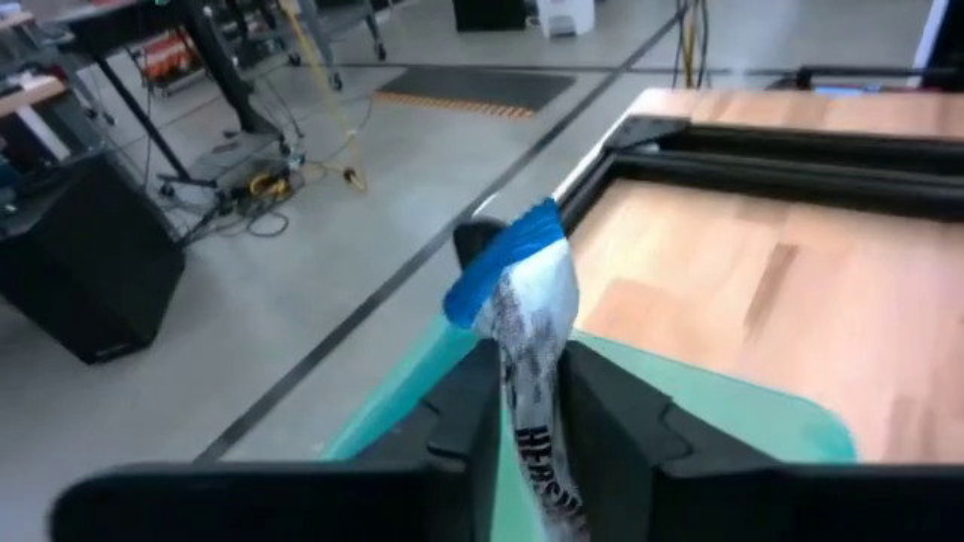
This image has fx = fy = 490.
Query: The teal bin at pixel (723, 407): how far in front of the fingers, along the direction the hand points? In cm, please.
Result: 7.5 cm
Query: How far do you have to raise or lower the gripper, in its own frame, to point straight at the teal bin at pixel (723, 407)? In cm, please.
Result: down 6.5 cm
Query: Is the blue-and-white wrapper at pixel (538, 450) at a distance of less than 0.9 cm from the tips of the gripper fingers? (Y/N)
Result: N
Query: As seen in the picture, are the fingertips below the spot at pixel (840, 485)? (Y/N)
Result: N
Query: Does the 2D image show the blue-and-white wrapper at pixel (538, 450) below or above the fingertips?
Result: below
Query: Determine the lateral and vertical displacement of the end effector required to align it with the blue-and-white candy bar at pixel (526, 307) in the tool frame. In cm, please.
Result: left 0.2 cm, up 1.5 cm
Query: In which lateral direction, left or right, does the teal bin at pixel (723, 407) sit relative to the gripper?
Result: right
